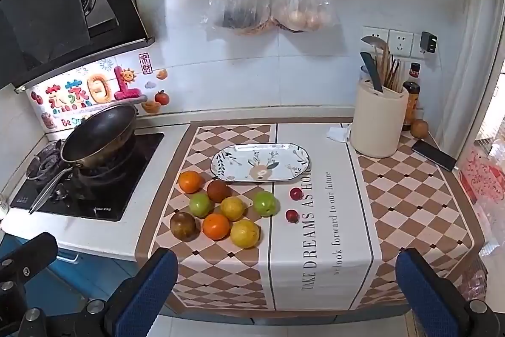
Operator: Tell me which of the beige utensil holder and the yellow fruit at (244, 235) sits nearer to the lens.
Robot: yellow fruit
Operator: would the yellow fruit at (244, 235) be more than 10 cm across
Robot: No
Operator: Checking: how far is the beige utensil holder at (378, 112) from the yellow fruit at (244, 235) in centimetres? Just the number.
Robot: 47.1
